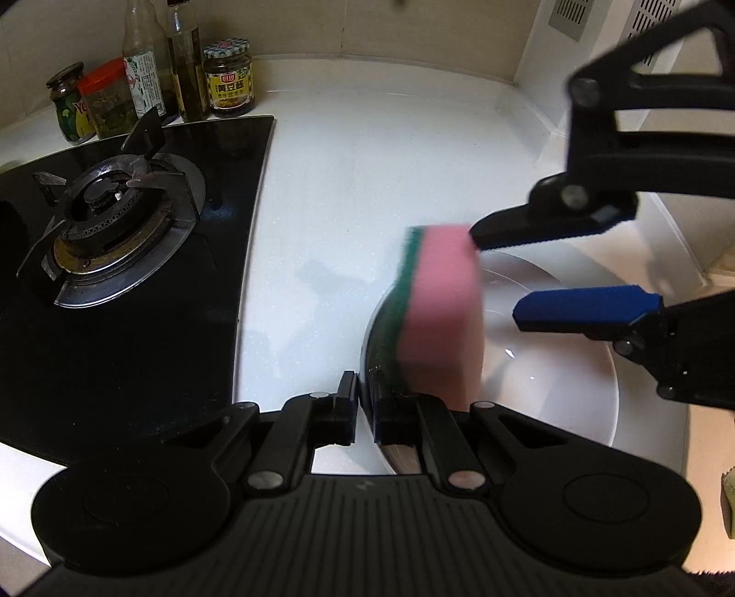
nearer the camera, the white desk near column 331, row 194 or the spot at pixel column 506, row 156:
white desk near column 331, row 194
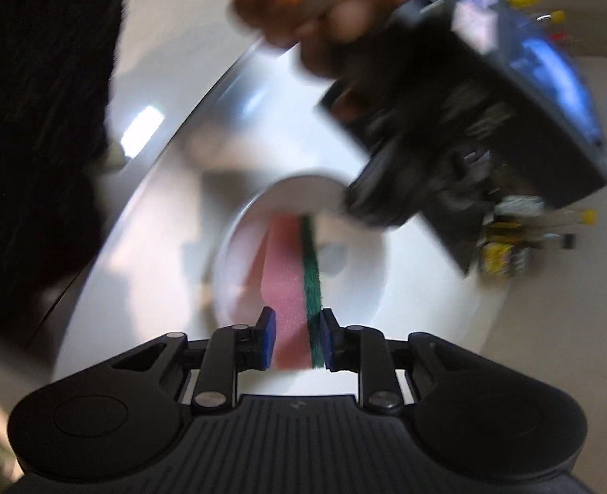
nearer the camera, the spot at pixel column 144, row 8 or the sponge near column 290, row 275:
sponge near column 290, row 275
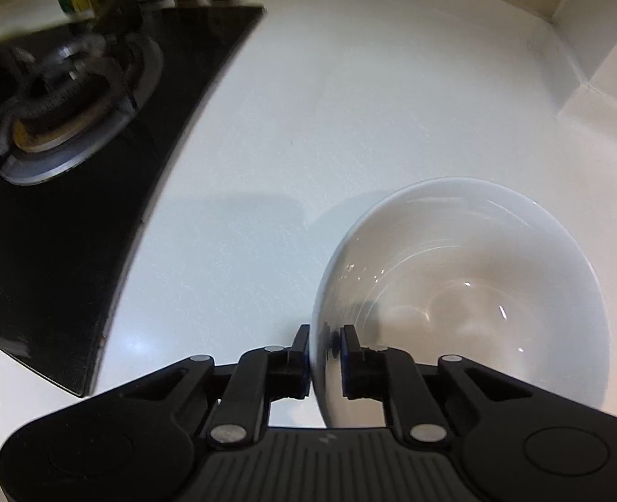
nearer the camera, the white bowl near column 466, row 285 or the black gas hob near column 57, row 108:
white bowl
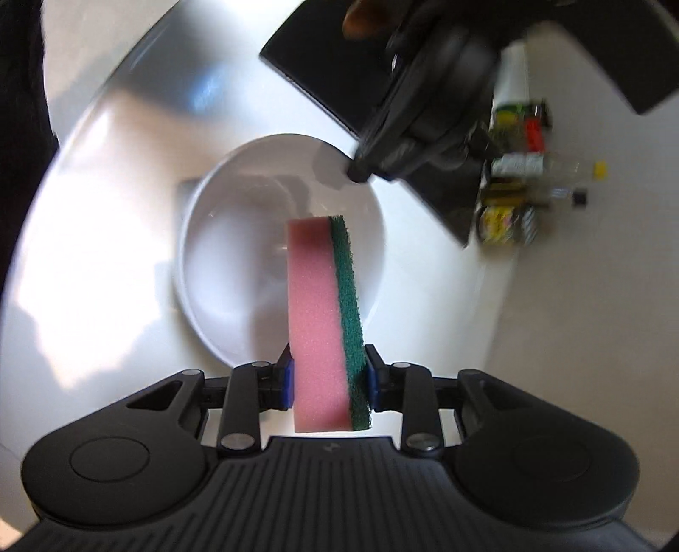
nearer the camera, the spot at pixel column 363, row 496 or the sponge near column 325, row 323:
spot at pixel column 363, row 496
